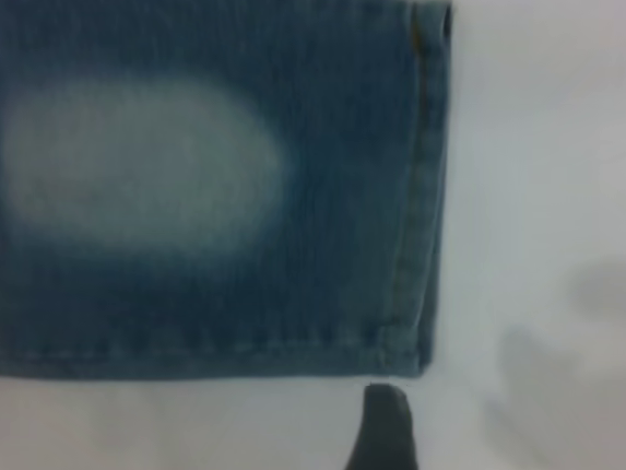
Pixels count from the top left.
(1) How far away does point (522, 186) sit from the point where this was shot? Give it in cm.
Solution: 31
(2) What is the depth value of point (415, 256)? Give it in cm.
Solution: 31
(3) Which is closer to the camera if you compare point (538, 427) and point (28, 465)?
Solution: point (538, 427)
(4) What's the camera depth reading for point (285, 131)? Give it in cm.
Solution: 34
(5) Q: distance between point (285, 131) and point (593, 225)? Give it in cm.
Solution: 15
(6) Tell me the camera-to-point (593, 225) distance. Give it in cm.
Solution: 30
